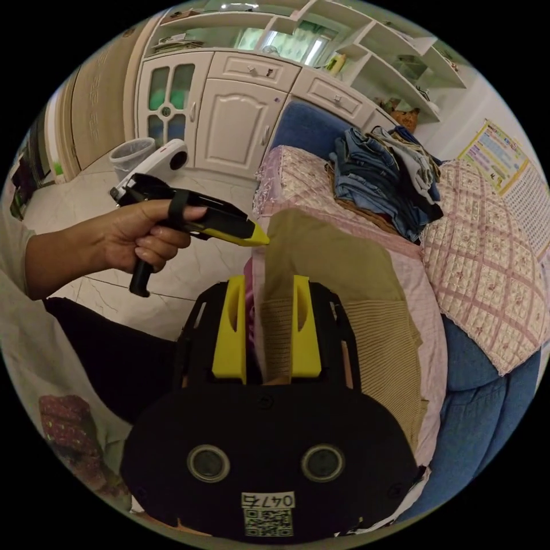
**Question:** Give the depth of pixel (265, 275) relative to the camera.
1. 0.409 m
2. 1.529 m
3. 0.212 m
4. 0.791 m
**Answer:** 1

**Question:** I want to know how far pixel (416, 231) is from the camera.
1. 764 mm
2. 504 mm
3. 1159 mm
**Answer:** 1

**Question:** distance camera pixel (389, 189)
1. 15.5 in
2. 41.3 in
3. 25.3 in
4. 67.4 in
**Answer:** 3

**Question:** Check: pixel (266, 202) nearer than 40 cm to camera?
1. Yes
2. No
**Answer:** 2

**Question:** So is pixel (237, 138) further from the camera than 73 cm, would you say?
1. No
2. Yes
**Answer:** 2

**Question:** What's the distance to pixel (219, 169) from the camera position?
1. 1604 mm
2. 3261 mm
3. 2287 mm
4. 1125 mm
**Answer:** 1

